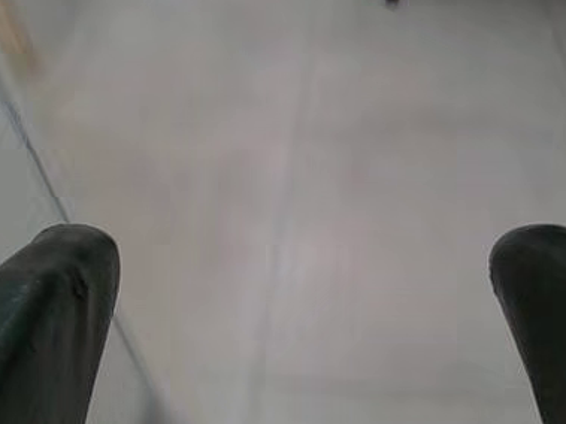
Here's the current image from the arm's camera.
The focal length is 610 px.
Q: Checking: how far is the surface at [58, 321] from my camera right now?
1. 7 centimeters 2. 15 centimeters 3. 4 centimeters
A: 1.
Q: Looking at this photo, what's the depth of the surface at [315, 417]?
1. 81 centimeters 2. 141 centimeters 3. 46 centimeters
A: 1.
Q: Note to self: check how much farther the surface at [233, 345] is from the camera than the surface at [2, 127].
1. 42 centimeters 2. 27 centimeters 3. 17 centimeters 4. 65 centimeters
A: 1.
